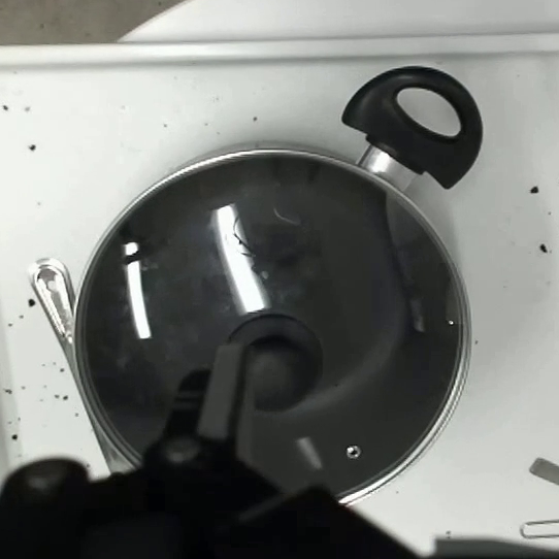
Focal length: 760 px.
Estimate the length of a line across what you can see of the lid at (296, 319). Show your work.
Real size ≈ 24.7 cm
Edge pixels: (85, 282), (464, 350)
Size in the image = √((464 - 85)² + (350 - 282)²) = 385 px
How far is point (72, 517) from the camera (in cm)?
9.9
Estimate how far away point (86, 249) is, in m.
0.57
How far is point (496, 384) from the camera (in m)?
0.61
